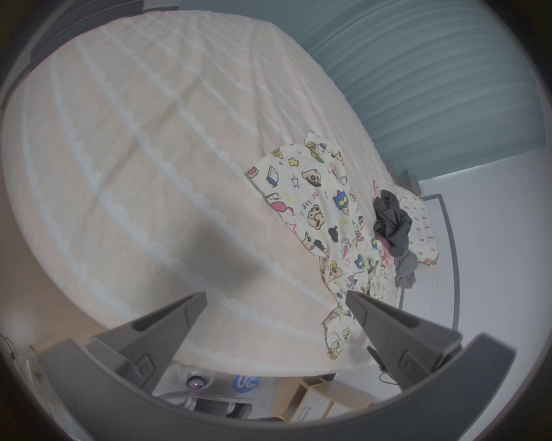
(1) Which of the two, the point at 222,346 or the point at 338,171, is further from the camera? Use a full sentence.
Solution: Out of the point at 222,346 and the point at 338,171, the one further from the camera is the point at 338,171.
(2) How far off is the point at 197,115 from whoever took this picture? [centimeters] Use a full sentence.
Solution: From the viewpoint of this photo, the point at 197,115 is 18.4 cm away.
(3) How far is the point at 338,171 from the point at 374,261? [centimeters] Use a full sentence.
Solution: The distance of the point at 338,171 from the point at 374,261 is about 31.0 cm.
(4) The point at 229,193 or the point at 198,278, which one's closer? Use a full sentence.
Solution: The point at 198,278 and the point at 229,193 differ in depth, and the closer of them is the point at 198,278.
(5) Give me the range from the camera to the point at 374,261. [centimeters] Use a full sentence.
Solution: In this image, the depth of the point at 374,261 is roughly 42.0 cm.
